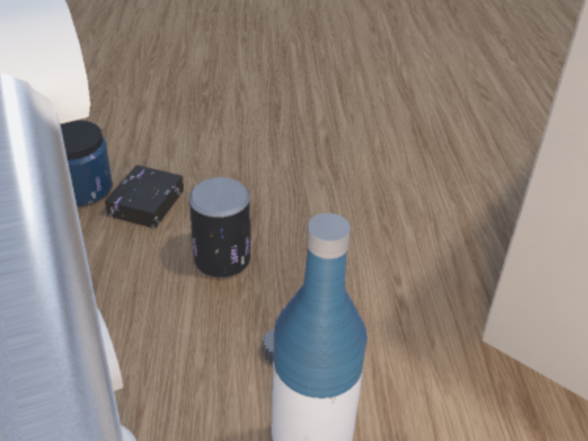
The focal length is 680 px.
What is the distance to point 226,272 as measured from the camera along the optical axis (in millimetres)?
849

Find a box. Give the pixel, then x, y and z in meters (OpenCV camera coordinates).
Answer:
(145, 196), at (-0.207, -0.034, 0.930)

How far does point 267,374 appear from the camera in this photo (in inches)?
29.70

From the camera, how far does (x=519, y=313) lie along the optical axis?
745 millimetres

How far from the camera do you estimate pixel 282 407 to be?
59.0cm

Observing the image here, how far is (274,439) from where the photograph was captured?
639 mm

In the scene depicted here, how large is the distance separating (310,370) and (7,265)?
0.329 meters

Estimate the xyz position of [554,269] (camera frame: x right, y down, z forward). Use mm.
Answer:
(256, 47, 686)

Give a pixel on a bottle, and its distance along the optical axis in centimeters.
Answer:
(318, 366), 53.4 centimeters

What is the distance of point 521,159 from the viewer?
1075mm

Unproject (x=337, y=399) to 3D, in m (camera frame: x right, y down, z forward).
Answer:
(0.035, 0.144, 0.564)

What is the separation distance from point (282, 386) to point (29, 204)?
35.8 centimetres

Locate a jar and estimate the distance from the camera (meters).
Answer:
(87, 160), 0.907 meters

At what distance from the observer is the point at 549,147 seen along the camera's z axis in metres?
0.619

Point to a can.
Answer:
[221, 227]

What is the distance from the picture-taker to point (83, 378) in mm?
245
